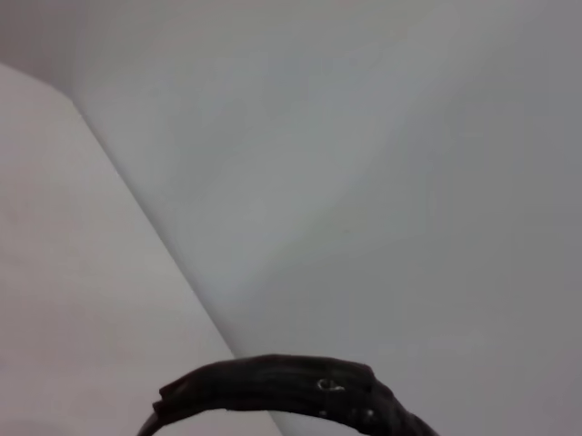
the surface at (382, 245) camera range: 485 mm
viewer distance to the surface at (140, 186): 662 mm
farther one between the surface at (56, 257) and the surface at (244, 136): the surface at (244, 136)
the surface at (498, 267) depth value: 431 mm
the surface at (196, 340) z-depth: 504 mm
